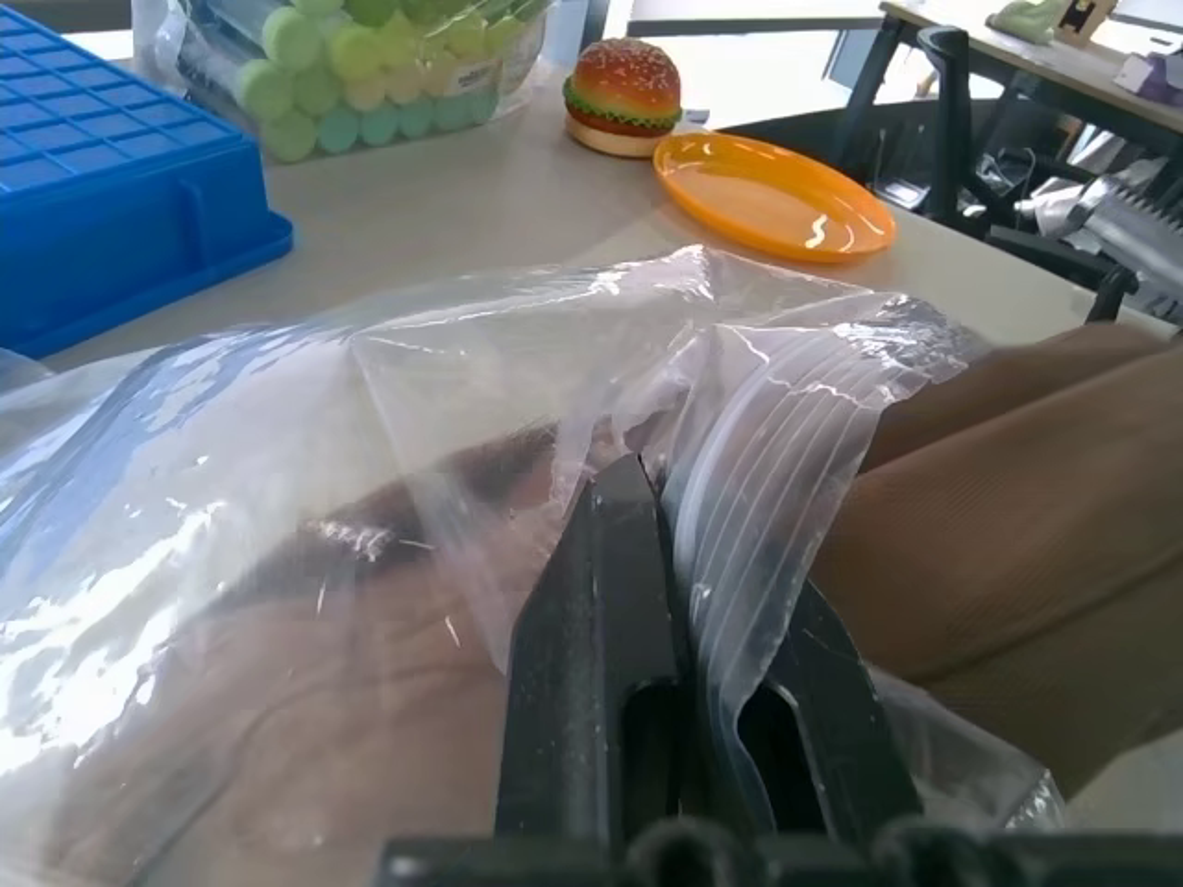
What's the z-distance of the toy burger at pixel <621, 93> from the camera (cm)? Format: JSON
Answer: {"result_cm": 55.5}
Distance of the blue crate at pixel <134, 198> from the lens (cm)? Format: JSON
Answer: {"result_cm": 30.2}
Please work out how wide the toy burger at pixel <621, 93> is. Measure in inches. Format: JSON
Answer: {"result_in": 3.5}
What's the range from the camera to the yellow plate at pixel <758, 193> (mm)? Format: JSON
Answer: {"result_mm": 572}
